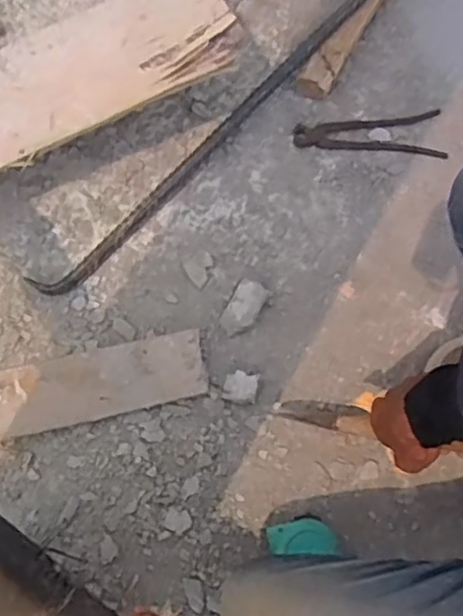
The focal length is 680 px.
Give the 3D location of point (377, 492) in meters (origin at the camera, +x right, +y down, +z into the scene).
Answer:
(0.174, 0.221, 0.795)

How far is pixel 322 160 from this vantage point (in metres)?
0.96

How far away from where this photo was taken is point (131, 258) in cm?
91.3

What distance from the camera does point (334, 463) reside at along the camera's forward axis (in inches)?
31.80

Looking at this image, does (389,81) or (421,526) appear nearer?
(421,526)

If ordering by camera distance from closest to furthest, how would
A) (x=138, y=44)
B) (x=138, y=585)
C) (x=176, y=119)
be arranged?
(x=138, y=585) < (x=138, y=44) < (x=176, y=119)

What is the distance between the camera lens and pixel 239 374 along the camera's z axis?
2.692 feet

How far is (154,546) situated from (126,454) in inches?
4.47

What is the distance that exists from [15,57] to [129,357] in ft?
1.32

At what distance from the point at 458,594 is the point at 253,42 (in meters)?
0.81

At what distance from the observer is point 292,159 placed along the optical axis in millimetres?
964

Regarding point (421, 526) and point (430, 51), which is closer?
point (421, 526)

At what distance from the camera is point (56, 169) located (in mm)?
960

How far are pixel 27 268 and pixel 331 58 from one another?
0.51 m

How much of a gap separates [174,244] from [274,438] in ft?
0.96

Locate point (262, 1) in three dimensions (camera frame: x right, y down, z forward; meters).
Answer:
(0.048, -0.465, 1.055)

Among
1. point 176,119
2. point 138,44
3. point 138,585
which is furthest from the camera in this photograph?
point 176,119

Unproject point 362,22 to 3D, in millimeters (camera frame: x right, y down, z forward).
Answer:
(187, -405, 981)

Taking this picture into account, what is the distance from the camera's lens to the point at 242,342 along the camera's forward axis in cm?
86.9

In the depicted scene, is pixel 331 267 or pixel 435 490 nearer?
pixel 435 490

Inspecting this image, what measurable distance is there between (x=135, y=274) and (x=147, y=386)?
6.36 inches

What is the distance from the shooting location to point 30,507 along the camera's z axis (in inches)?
31.47

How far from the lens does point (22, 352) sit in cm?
87.4
